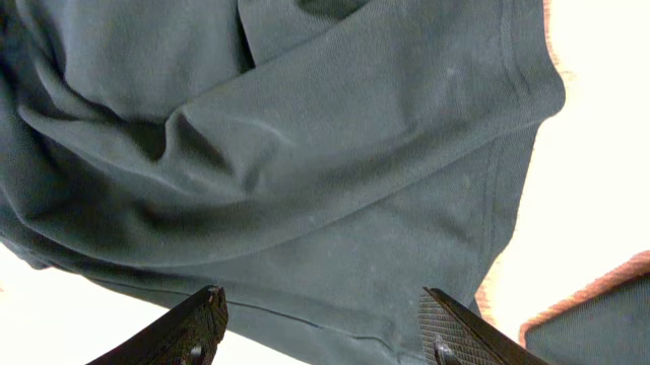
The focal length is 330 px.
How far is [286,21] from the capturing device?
0.620ft

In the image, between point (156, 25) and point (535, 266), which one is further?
point (156, 25)

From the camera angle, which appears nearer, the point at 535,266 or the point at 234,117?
the point at 535,266

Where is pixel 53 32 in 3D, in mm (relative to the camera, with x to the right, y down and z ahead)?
(-197, -109, 239)

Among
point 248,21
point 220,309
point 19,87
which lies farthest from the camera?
point 19,87

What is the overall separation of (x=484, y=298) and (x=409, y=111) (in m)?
0.121

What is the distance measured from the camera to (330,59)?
0.614 ft

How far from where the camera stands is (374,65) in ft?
0.592

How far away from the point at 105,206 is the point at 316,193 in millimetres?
192

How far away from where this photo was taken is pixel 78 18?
8.59 inches

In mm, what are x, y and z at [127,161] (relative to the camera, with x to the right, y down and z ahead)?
(-144, -14, 242)

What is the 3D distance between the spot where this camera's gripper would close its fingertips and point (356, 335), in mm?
159

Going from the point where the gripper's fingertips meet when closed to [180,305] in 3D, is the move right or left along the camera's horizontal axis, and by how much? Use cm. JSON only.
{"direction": "left", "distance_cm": 3.3}

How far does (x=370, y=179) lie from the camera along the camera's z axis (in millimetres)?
199

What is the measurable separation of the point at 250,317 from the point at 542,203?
218 mm

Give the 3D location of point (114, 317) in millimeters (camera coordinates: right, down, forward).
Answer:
(-203, 134, 319)

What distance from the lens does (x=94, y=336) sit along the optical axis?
0.339m

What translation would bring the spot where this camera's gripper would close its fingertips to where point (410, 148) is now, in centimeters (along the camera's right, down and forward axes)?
(5.0, -5.3, 9.2)

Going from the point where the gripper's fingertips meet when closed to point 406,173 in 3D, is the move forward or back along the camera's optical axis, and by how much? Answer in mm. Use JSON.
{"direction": "forward", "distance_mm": 96}

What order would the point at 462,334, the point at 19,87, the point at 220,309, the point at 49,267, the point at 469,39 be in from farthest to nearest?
the point at 49,267 > the point at 19,87 > the point at 469,39 > the point at 220,309 > the point at 462,334

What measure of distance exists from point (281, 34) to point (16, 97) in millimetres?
224

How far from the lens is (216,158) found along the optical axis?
0.755ft

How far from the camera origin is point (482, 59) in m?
0.163

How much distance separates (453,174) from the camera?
0.600 feet

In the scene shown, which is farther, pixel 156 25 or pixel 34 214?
pixel 34 214

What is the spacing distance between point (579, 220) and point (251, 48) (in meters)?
0.206

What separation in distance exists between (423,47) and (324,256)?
0.141 m
